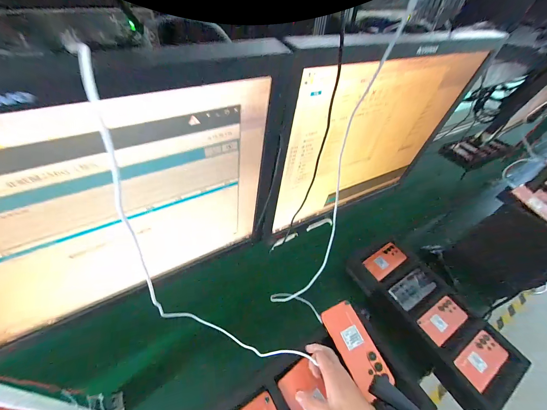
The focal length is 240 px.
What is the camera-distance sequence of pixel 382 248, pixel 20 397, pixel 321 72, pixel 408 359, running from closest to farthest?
pixel 321 72
pixel 20 397
pixel 408 359
pixel 382 248

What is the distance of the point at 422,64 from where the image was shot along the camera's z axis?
1.010 ft

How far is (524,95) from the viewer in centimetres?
66.1

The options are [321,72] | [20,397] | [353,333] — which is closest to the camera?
[321,72]

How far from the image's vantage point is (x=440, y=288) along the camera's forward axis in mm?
814

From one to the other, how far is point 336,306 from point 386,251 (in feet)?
1.462

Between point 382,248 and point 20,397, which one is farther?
point 382,248

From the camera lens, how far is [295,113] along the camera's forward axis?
247 mm

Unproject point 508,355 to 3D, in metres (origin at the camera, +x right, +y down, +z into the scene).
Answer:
(0.622, 0.399, 0.628)

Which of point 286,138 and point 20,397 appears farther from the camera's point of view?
point 20,397

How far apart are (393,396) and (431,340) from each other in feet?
1.259

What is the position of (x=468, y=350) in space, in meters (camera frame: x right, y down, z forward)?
(0.536, 0.399, 0.650)

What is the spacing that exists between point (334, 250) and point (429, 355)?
0.418 m

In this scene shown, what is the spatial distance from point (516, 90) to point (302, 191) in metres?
0.798

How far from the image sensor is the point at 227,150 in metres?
0.232

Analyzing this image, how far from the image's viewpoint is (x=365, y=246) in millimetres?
900

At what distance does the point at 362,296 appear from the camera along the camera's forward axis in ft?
2.799

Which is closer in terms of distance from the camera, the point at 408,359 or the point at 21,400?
the point at 21,400

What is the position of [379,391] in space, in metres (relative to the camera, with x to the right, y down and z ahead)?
(0.167, 0.295, 0.374)

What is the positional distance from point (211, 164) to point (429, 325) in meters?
0.803

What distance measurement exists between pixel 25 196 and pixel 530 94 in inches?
40.91

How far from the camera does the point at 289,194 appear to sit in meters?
0.357

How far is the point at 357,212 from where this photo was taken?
0.912 m
